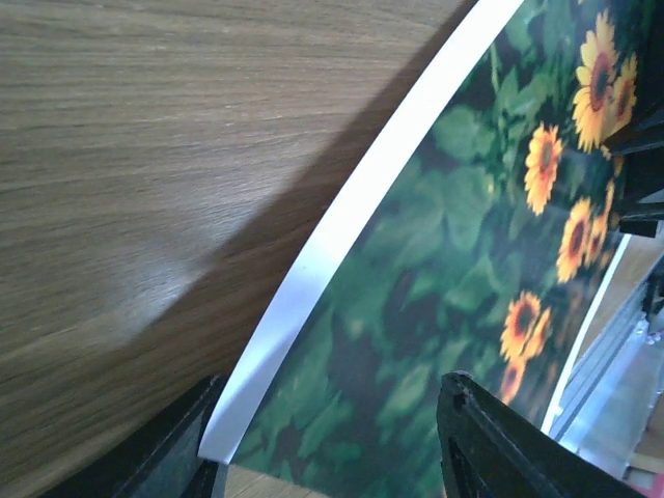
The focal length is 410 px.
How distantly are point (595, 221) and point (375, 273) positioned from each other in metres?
0.226

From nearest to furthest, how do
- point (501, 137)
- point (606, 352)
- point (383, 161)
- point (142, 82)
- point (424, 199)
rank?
point (142, 82), point (383, 161), point (424, 199), point (501, 137), point (606, 352)

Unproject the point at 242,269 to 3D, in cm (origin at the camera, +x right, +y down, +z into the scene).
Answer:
(-2.0, 0.4, 9.3)

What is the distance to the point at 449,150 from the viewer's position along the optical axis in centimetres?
13.7

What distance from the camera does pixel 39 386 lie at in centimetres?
7.0

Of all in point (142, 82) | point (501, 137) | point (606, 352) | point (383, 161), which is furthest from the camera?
point (606, 352)

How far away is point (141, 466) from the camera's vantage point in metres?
0.058

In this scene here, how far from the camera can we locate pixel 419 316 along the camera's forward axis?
0.489 feet

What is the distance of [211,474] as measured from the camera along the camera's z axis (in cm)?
8.5

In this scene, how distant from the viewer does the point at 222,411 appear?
91 millimetres

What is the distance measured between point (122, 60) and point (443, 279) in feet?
0.406

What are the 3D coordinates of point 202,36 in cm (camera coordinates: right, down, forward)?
(-2.4, -4.0, 7.5)

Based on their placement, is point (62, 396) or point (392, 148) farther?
point (392, 148)

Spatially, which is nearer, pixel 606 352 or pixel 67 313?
pixel 67 313

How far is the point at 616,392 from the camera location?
513 millimetres

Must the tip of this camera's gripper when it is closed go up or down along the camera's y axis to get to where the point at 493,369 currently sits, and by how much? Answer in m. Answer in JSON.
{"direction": "down", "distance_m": 0.027}

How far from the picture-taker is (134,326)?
0.080 m

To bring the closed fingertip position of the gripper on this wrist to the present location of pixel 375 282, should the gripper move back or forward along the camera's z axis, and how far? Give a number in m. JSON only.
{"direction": "forward", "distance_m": 0.030}

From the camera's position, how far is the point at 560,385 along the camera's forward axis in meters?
0.315

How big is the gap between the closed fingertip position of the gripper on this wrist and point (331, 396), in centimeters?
3.0

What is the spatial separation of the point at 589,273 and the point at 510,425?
283 mm

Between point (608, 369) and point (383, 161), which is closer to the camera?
point (383, 161)

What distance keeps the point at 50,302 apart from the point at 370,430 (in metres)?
0.112

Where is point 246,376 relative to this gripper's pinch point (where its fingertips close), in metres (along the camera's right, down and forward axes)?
(-0.020, -0.005, 0.000)

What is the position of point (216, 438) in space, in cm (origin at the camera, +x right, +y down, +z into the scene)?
(-2.5, 4.0, 8.8)

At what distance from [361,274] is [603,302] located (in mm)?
335

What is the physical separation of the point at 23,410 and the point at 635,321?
1.989 feet
